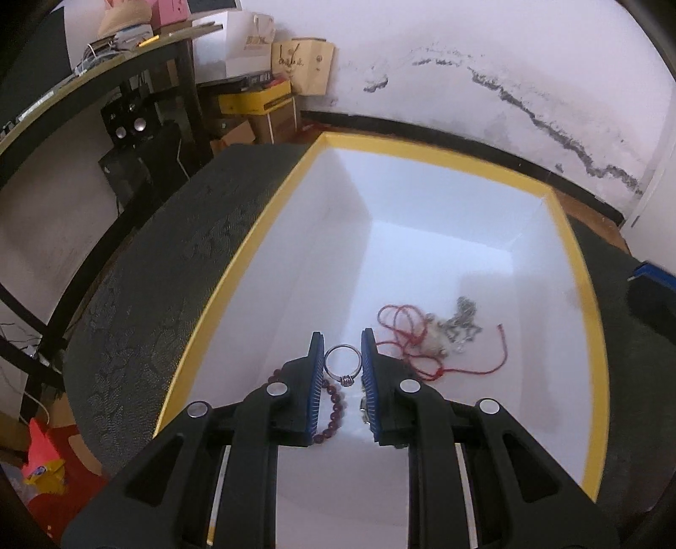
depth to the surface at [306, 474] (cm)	15.1
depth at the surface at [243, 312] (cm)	15.5
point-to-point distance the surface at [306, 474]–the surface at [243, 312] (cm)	13.0
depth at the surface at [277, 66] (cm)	107.9
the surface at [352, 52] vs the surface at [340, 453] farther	surface at [352, 52]
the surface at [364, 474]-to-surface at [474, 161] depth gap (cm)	5.1
